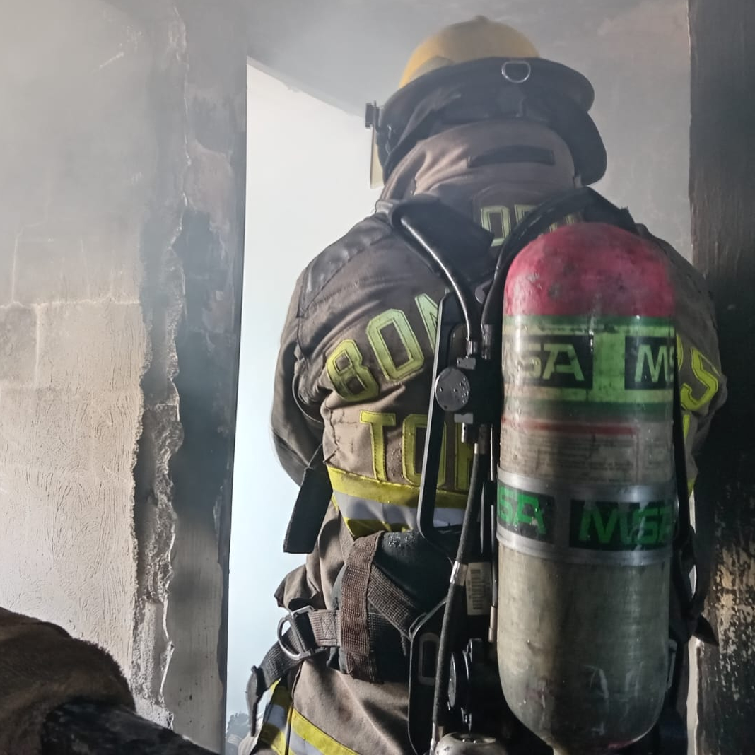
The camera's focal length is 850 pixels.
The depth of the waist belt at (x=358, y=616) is 98.5 cm.
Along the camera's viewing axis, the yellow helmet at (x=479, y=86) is 106.1 cm out.
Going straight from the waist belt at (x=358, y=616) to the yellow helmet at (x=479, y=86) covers 66.1 cm.
